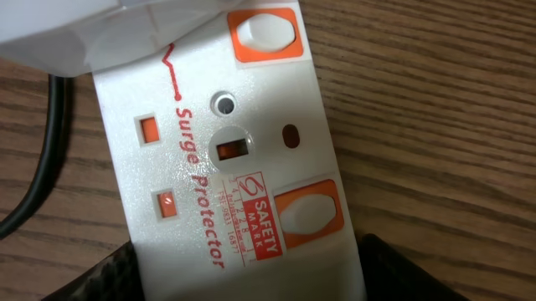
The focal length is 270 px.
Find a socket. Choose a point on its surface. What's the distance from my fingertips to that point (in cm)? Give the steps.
Where the fingertips would meet: at (265, 249), depth ≈ 9.5 cm
Socket: at (243, 167), depth ≈ 7.7 cm
Forward = object depth - fingertip depth = 7.7 - 9.5 = -1.8 cm
Right of the fingertips ≈ -0.6 cm
Down from the fingertips ≈ -3.0 cm
Distance = sqrt(forward^2 + right^2 + down^2) = sqrt((-1.8)^2 + (-0.6)^2 + (-3.0)^2) = 3.5 cm
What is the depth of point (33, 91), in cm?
10.4
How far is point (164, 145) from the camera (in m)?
0.077
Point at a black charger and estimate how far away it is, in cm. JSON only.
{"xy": [46, 143], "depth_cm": 10.2}
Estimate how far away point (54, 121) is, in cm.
10.2
